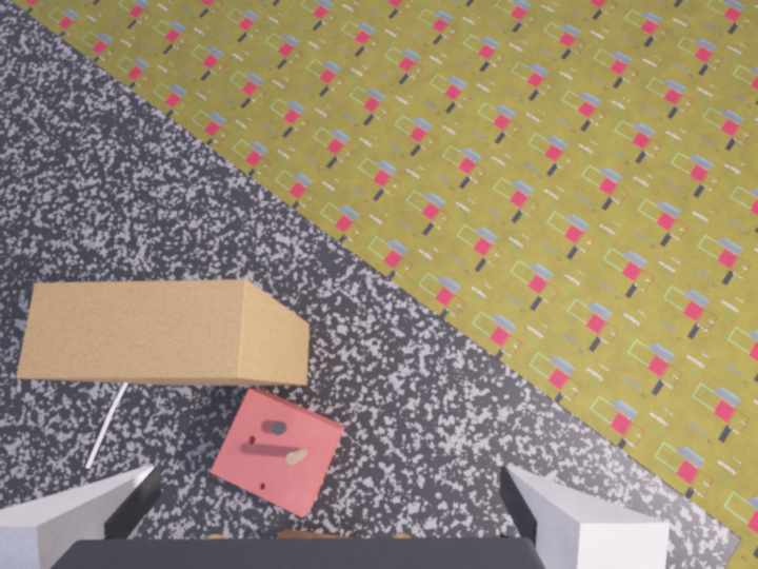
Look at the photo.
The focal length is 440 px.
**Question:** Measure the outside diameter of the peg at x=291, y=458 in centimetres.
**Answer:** 1.0 centimetres

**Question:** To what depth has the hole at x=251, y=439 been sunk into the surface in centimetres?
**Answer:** 0.8 centimetres

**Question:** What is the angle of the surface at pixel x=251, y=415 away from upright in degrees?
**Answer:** 90°

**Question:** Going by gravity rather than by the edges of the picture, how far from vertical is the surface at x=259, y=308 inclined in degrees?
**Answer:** 0°

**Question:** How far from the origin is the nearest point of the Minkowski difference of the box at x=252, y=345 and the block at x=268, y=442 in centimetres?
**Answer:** 0.4 centimetres

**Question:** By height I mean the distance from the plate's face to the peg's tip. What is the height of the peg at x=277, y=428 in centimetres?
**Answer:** 1.0 centimetres

